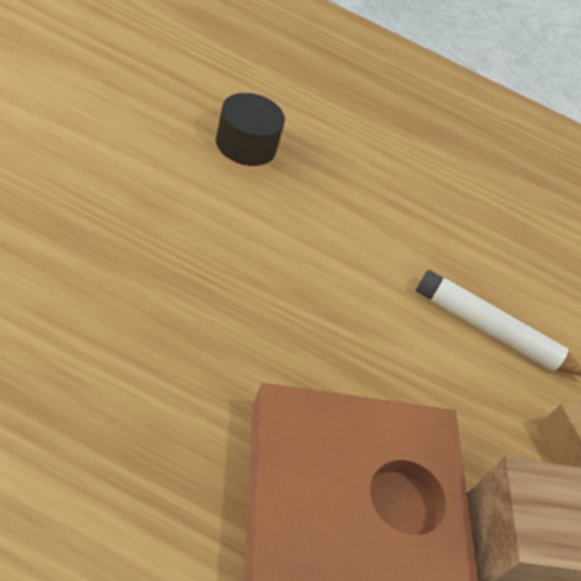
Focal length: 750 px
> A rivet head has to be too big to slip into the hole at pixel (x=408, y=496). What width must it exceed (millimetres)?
35
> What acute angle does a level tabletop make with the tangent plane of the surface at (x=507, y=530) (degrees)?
90
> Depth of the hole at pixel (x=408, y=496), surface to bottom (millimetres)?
12
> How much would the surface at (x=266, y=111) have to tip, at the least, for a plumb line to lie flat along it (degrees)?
90
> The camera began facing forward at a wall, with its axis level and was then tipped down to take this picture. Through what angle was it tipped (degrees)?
48
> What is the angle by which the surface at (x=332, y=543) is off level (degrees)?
0
